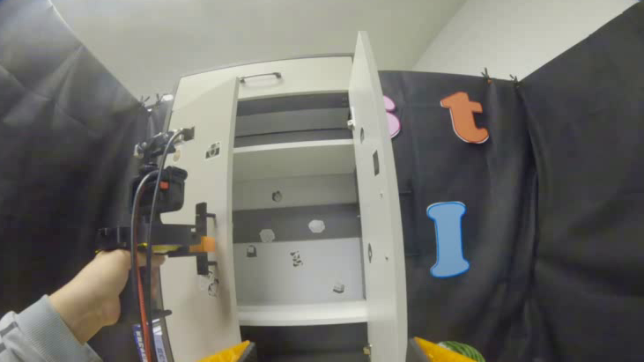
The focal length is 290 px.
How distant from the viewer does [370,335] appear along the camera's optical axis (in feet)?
1.747

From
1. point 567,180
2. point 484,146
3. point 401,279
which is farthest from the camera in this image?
point 484,146

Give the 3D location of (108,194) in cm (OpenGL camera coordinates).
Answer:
(-91.2, -1.5, -96.1)

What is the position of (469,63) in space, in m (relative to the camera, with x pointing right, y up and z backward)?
(1.014, 1.001, -1.666)

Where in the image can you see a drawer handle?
(262, 77)

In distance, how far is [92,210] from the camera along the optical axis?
2.851 ft

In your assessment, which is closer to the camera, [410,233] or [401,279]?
[401,279]

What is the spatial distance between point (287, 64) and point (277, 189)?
485mm

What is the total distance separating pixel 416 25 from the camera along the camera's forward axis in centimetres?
208.3

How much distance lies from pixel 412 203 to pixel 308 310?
1.972 ft

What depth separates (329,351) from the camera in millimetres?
788

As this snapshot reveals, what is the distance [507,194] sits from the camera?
37.71 inches

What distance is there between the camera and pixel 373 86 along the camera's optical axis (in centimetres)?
44.6

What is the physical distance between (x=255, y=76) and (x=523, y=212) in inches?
44.69

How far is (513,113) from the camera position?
1.064m

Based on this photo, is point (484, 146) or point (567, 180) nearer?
point (567, 180)

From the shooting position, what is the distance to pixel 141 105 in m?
1.144

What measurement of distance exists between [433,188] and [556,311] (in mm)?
779

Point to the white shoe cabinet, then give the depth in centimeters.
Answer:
[299,168], 89.6 centimeters
